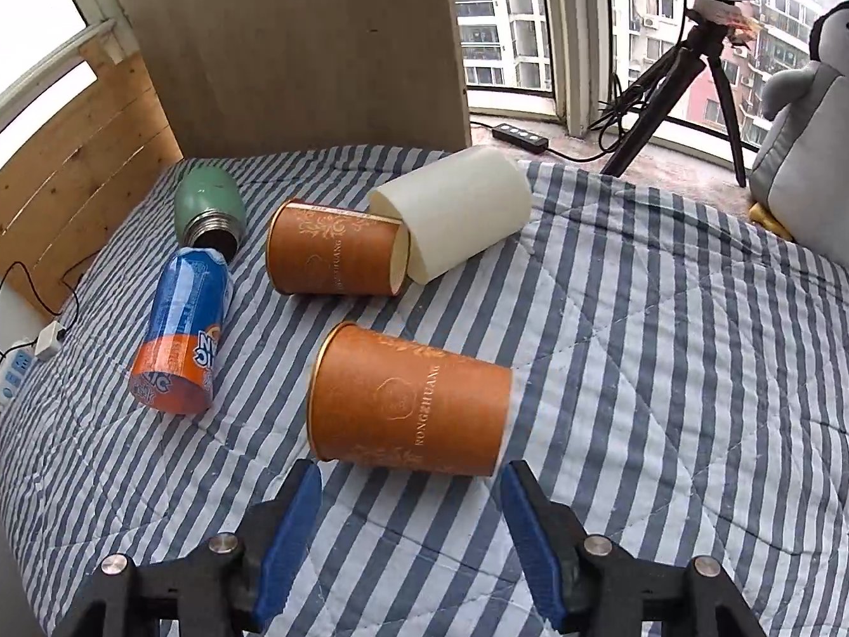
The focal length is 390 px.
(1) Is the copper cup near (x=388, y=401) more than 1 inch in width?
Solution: Yes
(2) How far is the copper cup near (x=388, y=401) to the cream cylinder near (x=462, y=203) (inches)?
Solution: Approx. 5.5 inches
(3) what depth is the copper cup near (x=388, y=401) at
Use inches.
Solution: Approx. 6.3 inches
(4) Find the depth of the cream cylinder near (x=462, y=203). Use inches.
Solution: Approx. 9.0 inches
